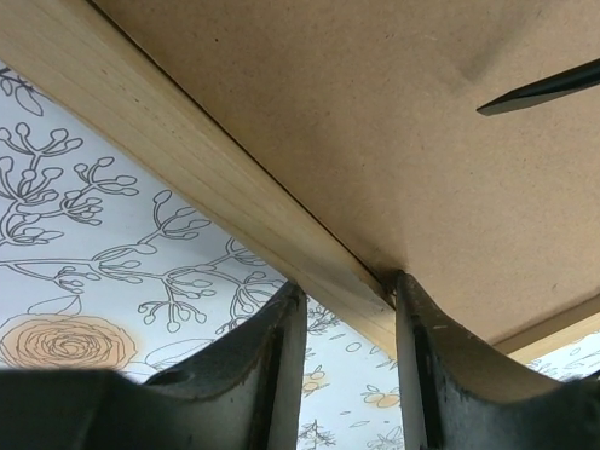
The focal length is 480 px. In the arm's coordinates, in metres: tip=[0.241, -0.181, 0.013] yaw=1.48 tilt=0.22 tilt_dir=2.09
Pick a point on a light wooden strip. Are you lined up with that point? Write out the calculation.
Light wooden strip: pixel (23, 13)
Spot straight below the gripper: (350, 286)
Error right in the image ~ -0.054 m
Error up in the image ~ 0.089 m
Image right, in the arm's axes = (cos(yaw), sin(yaw)) = (cos(1.48), sin(1.48)) = (0.091, 0.996)
Image up, in the arm's axes = (-sin(yaw), cos(yaw)) = (-0.996, 0.091)
Move = error right * image right + error up * image up = -0.054 * (0.091, 0.996) + 0.089 * (-0.996, 0.091) = (-0.094, -0.046) m
New position = tip + move = (0.241, -0.181) + (-0.094, -0.046) = (0.147, -0.227) m
Distance to move = sqrt((-0.094)**2 + (-0.046)**2) = 0.105 m
Lined up (within 0.02 m)? 0.105 >= 0.02, so no
